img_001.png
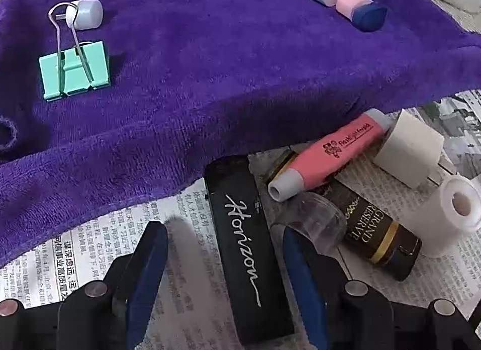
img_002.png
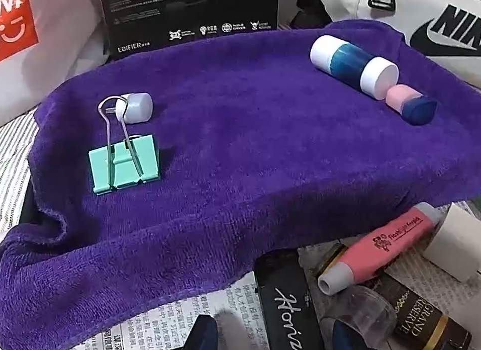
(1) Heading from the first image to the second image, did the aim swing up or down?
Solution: up
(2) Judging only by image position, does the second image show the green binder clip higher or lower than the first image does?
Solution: lower
